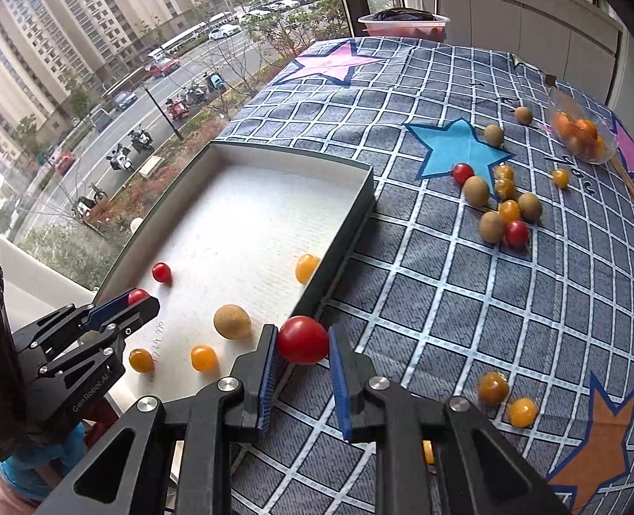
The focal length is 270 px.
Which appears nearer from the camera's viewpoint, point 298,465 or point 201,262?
point 298,465

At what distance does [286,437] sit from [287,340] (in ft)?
0.331

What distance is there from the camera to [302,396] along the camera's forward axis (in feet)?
0.570

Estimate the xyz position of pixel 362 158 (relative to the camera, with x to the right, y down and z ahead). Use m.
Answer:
(0.049, -0.104, 0.270)

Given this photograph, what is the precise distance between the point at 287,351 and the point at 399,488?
0.083m

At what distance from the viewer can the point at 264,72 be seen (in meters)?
2.415

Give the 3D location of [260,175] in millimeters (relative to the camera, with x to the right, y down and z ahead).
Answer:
(-62, -91, 287)

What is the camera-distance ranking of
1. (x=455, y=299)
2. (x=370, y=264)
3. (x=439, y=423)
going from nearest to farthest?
(x=439, y=423)
(x=455, y=299)
(x=370, y=264)

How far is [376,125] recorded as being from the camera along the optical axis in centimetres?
28.5

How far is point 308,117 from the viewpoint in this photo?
334mm

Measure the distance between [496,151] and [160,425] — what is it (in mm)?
352

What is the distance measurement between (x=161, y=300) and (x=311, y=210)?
17.2 centimetres

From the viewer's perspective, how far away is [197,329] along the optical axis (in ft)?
0.692

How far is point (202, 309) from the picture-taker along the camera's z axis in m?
0.220

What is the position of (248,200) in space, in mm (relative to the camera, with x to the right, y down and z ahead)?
(-71, -60, 272)

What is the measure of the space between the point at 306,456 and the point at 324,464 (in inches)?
0.56

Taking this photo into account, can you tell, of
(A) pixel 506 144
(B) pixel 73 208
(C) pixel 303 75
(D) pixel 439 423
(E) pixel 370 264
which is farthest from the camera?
(B) pixel 73 208

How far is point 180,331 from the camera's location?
21.3 cm

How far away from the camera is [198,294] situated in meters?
0.228

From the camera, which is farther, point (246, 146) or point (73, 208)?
point (73, 208)

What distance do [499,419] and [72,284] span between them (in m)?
0.730

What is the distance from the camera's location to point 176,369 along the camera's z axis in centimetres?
19.6

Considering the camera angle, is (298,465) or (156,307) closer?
(298,465)
